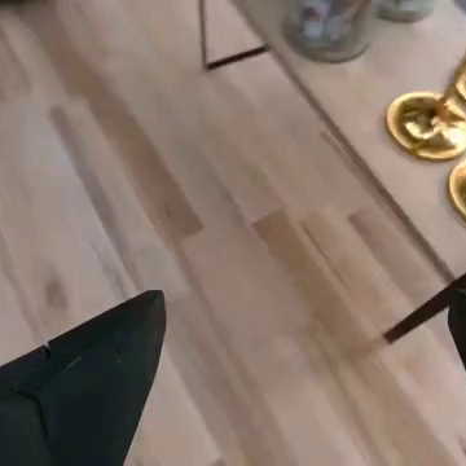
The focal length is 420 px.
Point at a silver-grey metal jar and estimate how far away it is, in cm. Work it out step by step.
Pixel: (326, 26)
Endpoints: (284, 31), (370, 31)
Size in the image = 370 - 284 = 86 px
Physical size ≈ 7.4 cm
Distance = focal length × physical size / size in the image = 420 × 7.4 / 86 = 36.1 cm
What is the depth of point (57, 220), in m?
0.433
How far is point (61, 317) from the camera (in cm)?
38.7
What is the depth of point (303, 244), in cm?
44.4
